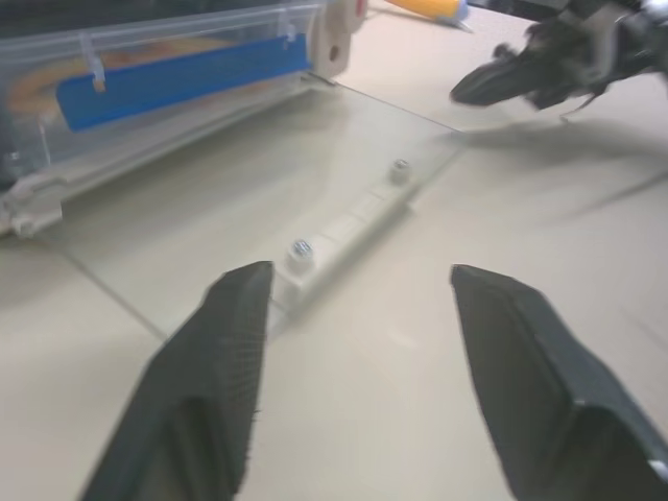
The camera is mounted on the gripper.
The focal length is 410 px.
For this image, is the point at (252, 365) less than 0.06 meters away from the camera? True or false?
false

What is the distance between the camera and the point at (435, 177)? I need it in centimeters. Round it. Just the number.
30

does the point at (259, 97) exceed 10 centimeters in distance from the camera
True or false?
true

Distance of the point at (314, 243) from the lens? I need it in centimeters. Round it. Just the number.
22

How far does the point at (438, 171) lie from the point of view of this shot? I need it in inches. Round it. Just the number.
12

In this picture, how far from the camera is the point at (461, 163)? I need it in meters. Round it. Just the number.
0.31

